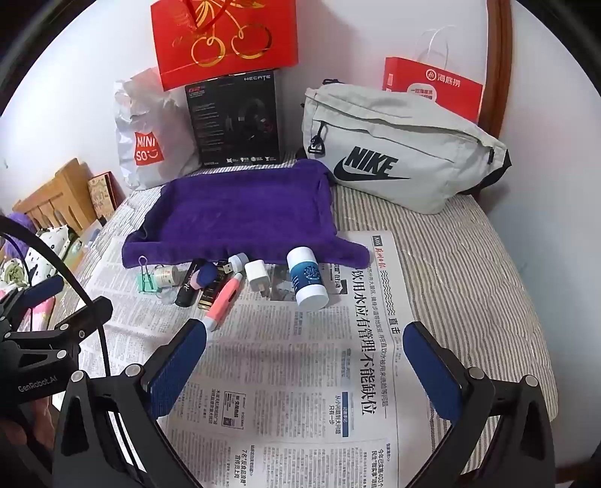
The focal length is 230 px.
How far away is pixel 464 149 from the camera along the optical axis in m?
0.287

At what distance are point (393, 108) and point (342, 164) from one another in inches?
5.87

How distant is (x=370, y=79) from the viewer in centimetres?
42.5

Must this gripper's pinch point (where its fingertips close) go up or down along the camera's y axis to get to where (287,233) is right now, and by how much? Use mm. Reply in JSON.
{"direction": "up", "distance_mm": 71}

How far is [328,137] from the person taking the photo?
388 mm

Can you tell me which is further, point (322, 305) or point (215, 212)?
point (215, 212)

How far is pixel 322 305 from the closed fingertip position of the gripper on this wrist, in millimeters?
137

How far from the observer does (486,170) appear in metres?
0.328

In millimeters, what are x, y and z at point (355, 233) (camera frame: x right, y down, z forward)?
(77, -34, 349)

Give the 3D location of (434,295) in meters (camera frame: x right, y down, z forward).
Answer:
(0.174, 0.054, 0.274)

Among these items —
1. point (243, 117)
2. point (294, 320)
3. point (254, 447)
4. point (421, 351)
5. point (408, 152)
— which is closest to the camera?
point (421, 351)

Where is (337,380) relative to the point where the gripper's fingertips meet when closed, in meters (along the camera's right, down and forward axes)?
(0.031, 0.090, 0.080)

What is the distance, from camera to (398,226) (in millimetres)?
366

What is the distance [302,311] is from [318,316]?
19 mm

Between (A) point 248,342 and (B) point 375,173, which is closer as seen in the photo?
(A) point 248,342

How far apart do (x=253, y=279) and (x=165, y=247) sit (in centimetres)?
15.8

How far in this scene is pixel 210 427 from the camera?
0.172 meters

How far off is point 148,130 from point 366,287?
0.518 m

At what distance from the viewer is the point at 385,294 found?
10.92 inches

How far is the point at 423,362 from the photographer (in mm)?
81

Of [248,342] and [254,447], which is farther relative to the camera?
[248,342]

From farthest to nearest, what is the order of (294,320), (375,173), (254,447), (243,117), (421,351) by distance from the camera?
(243,117), (375,173), (294,320), (254,447), (421,351)

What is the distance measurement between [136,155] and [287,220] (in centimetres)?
41.6

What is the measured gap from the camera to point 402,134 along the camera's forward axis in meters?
0.331

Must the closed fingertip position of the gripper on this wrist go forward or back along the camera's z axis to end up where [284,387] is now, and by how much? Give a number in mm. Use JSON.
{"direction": "forward", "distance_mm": 75}

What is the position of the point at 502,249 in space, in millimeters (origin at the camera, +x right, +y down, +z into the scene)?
(383, -11, 329)

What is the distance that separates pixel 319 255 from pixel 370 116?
27.1 cm
